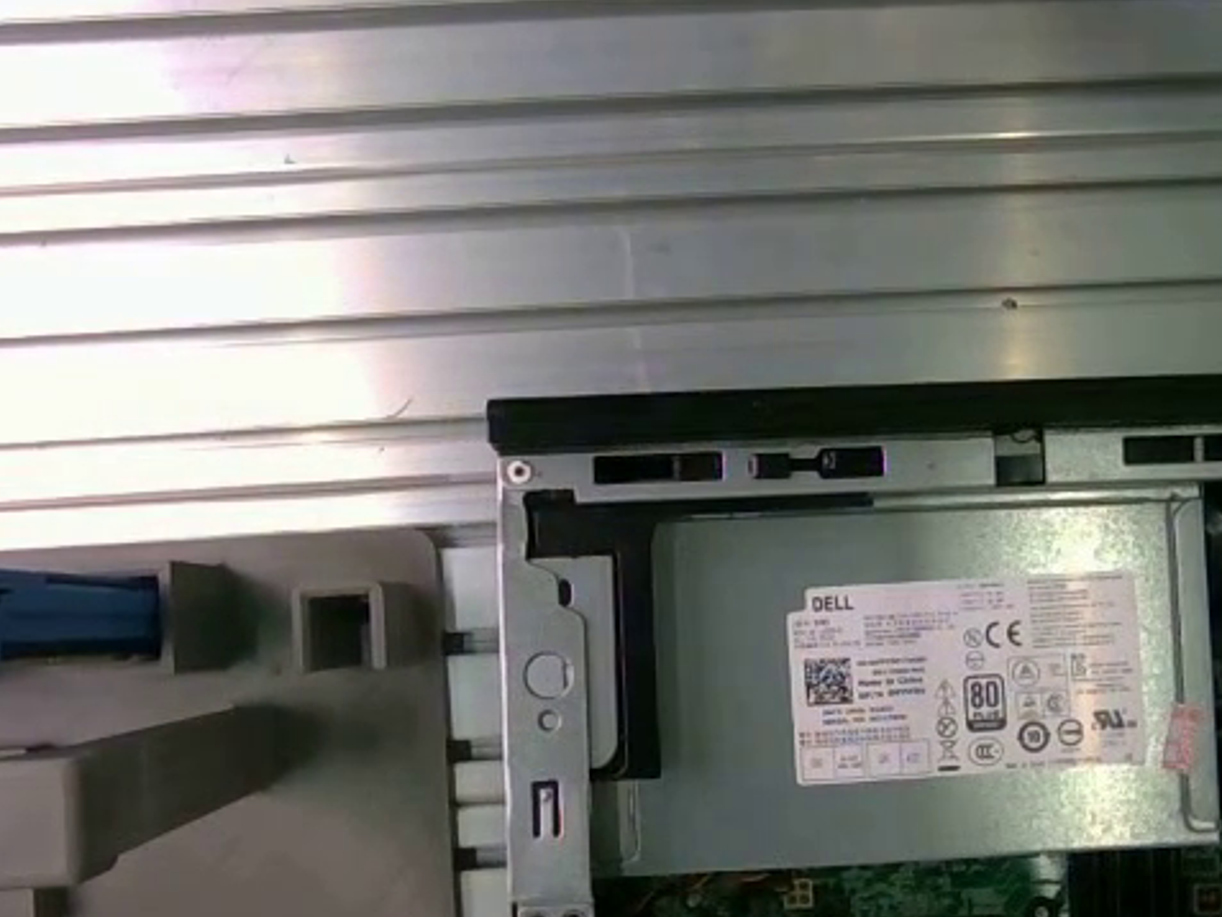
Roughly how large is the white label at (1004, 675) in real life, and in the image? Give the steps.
True size ≈ 7.6 cm
Endpoints: (793, 687), (1139, 668)
Size in the image = √((1139 − 793)² + (687 − 668)²) = 347 px
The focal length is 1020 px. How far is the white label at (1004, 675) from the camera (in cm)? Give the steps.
Depth = focal length × true size / size in the image = 1020 × 7.6 / 347 = 22.3 cm
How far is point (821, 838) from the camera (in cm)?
21.8
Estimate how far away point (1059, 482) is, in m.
0.21
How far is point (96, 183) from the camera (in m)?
0.38
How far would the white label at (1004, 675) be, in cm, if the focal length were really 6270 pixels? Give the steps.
Depth = focal length × true size / size in the image = 6270 × 7.6 / 347 = 137.3 cm
